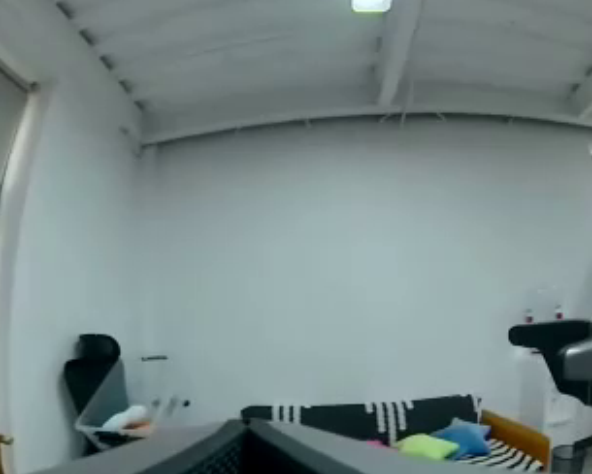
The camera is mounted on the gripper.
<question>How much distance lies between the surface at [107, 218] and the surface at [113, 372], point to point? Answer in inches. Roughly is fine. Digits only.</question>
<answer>39</answer>
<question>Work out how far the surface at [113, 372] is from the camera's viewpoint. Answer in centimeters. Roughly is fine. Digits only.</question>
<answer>139</answer>
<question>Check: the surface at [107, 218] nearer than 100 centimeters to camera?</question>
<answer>nope</answer>
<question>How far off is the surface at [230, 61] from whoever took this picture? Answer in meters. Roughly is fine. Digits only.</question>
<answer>1.85</answer>
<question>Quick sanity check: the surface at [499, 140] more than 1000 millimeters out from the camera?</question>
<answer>yep</answer>
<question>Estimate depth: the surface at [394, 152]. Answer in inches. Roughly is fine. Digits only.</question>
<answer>88</answer>
